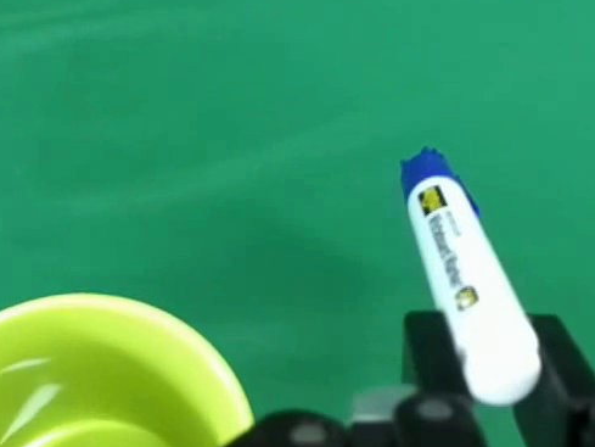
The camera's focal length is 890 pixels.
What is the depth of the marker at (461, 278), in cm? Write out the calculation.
True size ≈ 1.4 cm
Endpoints: (431, 290), (498, 265)
Size in pixels = sqrt((498 - 431)^2 + (290 - 265)^2) = 72 px
Distance from the camera = focal length * true size / size in pixels = 890 * 1.4 / 72 = 17.3 cm
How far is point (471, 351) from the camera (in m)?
0.152
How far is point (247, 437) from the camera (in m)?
0.120
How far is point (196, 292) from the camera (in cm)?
33.3
